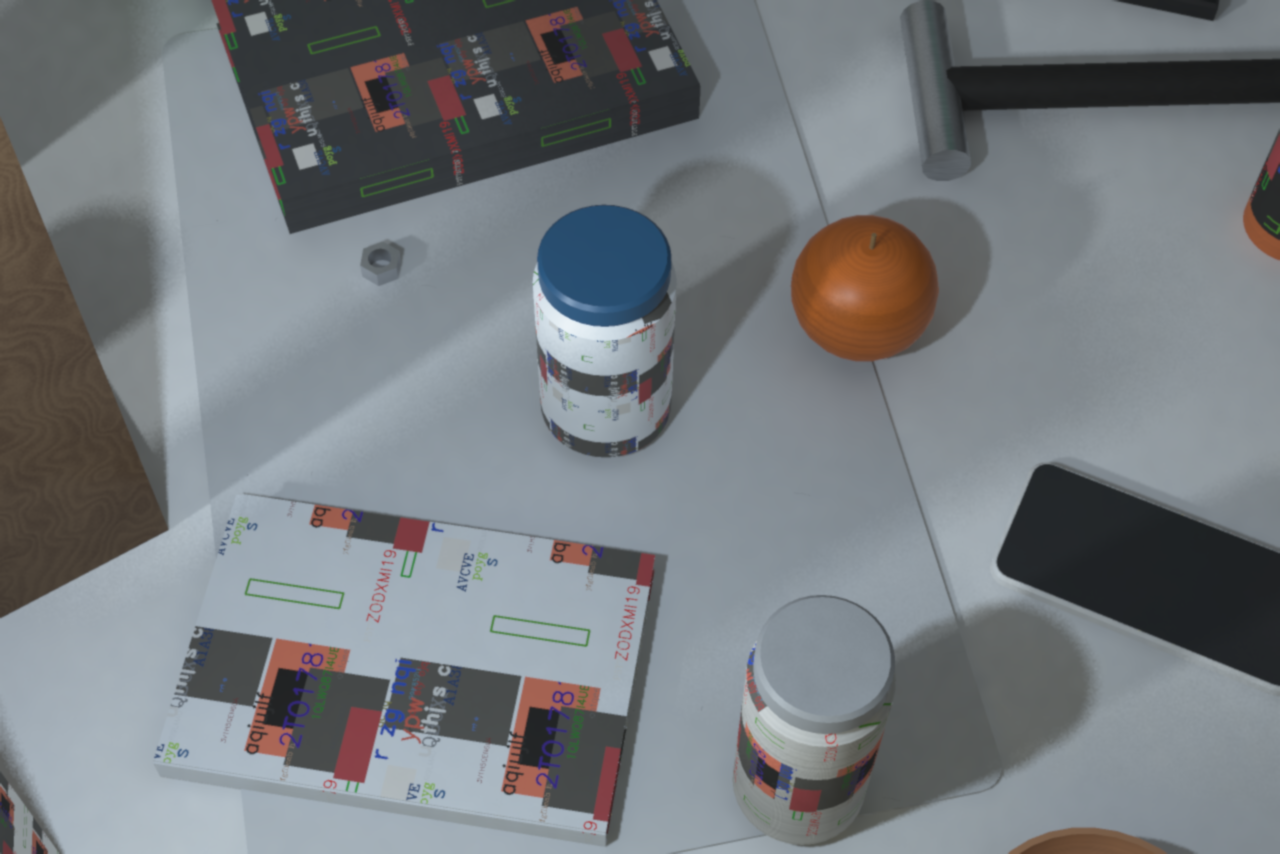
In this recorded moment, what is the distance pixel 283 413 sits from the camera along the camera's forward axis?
0.989 m

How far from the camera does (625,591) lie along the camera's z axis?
92.0 centimetres

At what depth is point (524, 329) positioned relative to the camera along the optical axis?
1.017m

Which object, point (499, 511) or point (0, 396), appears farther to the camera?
point (499, 511)

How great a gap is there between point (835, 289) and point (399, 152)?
25.3cm

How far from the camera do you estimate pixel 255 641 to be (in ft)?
2.967

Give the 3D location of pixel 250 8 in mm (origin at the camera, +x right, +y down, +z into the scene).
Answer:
(-219, -235, 1097)

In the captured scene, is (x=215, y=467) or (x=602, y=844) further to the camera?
(x=215, y=467)

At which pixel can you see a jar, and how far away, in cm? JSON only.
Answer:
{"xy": [812, 718], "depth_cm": 75.6}

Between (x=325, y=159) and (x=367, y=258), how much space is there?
60 mm

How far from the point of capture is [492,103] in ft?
3.484

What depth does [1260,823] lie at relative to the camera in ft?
2.892

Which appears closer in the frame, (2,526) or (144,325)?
(2,526)

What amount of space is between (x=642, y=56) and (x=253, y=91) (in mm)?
214

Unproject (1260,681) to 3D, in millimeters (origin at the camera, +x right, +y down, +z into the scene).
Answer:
(289, 119, 910)

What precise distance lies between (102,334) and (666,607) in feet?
1.091

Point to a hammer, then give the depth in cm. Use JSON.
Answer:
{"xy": [1050, 87], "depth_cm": 108.3}

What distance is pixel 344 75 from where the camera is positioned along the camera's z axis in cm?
107.2

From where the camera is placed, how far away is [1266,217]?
3.391 ft
